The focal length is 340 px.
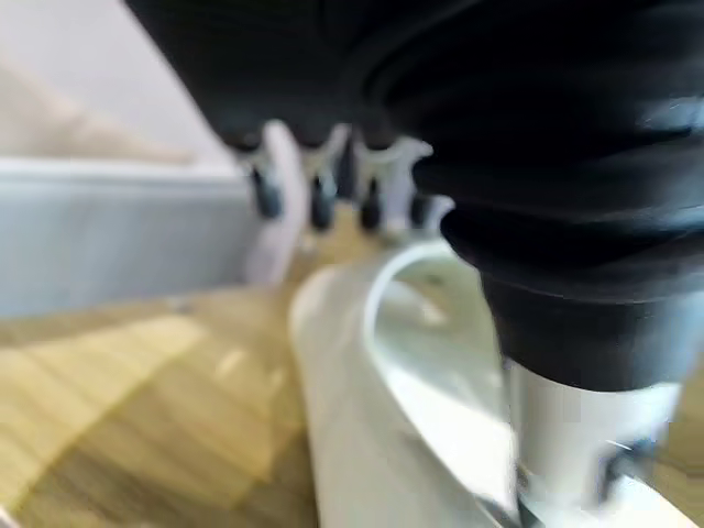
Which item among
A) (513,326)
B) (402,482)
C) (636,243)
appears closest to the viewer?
(636,243)

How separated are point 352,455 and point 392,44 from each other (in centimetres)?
13.8

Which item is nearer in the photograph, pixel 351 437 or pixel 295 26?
pixel 295 26

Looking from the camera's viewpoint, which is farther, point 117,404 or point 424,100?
point 117,404

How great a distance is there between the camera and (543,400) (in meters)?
0.094

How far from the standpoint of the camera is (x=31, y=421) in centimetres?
14.7

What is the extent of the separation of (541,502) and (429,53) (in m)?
0.147

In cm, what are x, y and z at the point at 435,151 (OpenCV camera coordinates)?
(1.6, -2.8, 7.2)

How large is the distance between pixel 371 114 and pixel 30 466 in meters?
0.182

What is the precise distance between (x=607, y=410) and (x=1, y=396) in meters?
0.228

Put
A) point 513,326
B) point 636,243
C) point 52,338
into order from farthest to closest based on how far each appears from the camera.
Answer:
point 52,338
point 513,326
point 636,243

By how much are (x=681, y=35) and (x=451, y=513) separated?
0.423 ft

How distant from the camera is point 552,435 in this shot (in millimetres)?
98

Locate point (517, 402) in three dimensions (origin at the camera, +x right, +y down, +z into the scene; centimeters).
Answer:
(4.7, 3.5, 10.2)

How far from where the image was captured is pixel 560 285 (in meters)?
0.065

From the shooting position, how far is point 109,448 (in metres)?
0.152

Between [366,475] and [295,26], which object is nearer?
[295,26]

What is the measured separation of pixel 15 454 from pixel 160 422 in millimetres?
52

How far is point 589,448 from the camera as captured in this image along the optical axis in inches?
3.77

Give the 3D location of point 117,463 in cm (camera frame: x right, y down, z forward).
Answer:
(-10.4, 7.7, 14.8)

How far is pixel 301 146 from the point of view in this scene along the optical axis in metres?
0.126

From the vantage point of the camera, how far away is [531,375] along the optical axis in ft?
0.306

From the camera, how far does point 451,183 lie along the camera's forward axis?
6.9cm
